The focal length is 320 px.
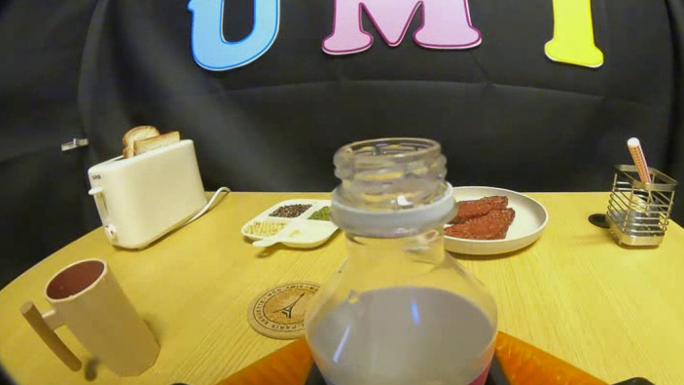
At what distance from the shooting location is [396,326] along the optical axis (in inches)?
3.17

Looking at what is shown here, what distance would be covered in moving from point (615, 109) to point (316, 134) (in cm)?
70.8

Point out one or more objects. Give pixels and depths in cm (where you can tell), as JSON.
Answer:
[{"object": "white toaster", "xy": [147, 196], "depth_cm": 47.5}, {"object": "round coaster", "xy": [282, 310], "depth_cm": 28.0}, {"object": "wooden table", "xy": [636, 313], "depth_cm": 17.4}, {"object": "wire holder", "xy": [639, 208]}, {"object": "beige cup", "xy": [92, 319]}]

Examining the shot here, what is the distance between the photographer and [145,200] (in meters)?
0.471

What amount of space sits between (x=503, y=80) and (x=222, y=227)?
0.638 meters

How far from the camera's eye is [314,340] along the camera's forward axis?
93 millimetres

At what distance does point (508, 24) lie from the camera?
20.60 inches

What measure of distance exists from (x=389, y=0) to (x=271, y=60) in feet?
1.008

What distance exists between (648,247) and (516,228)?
0.641ft

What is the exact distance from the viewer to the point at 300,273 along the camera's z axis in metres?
0.343

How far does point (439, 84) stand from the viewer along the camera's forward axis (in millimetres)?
607

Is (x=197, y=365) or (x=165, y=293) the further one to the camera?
(x=165, y=293)

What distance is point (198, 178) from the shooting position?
60.1cm

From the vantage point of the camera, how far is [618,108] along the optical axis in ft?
1.661

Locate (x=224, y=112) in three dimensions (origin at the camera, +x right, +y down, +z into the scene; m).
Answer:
(-0.308, -0.228, 0.754)

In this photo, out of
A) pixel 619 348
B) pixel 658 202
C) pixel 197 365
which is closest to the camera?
pixel 619 348

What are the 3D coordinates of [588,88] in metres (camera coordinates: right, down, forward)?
(0.528, -0.279, 0.516)

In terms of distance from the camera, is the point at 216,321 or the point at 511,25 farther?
the point at 511,25
